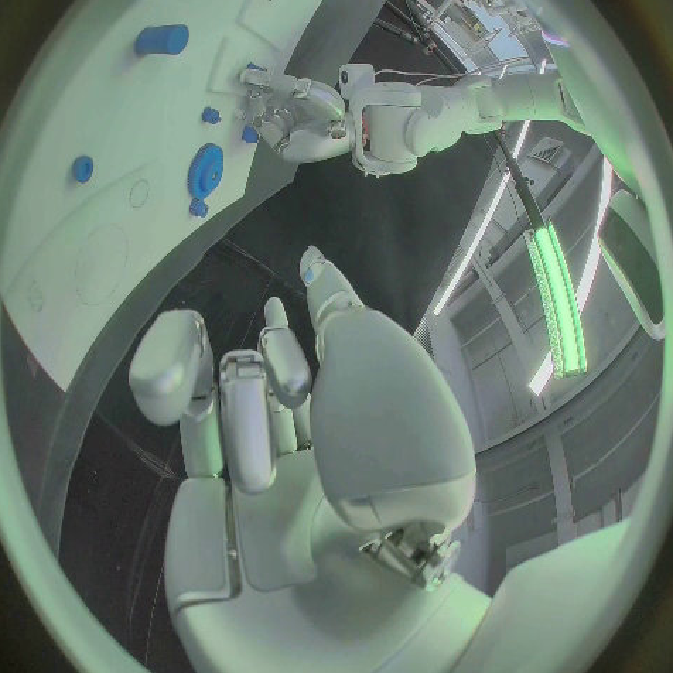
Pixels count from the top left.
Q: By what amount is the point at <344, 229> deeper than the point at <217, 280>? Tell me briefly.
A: 27.8 cm, approximately.
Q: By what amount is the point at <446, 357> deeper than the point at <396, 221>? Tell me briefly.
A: 104.9 cm, approximately.
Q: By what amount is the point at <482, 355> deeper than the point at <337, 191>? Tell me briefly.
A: 155.1 cm, approximately.
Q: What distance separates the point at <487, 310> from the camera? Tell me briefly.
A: Roughly 246.1 cm.
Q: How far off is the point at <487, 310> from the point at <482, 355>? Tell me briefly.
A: roughly 57.3 cm
